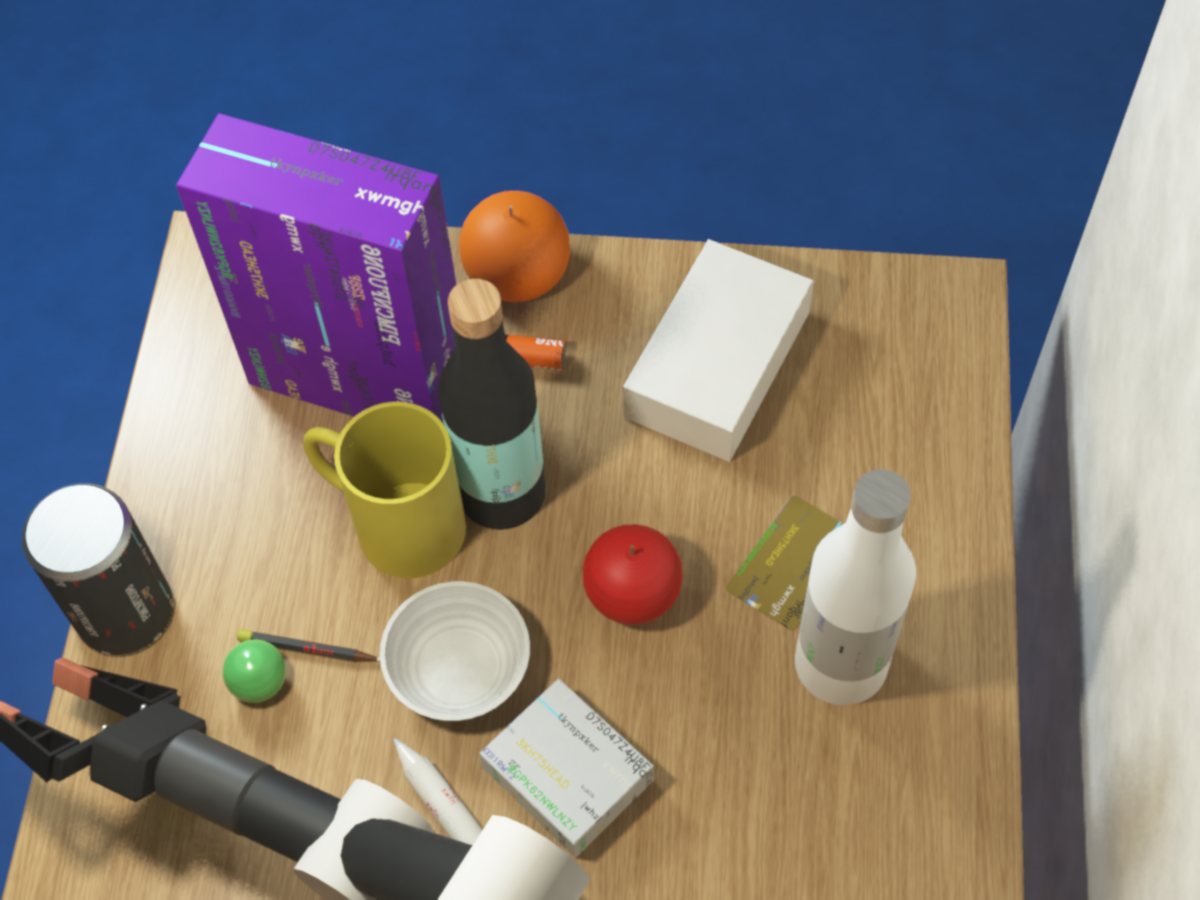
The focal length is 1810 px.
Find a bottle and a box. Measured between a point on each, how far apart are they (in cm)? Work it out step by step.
Bottle: at (491, 413), depth ≈ 109.5 cm
Box: at (717, 350), depth ≈ 123.8 cm
Offset across the image ≈ 15.3 cm
Depth offset = 123.8 − 109.5 = 14.3 cm
Total distance = √(offset across the image² + depth offset²) = √(15.3² + 14.3²) = 20.9 cm
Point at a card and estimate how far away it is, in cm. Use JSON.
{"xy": [783, 563], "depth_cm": 120.4}
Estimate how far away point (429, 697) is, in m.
1.157
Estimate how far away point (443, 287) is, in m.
1.157
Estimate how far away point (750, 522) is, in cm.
122.1
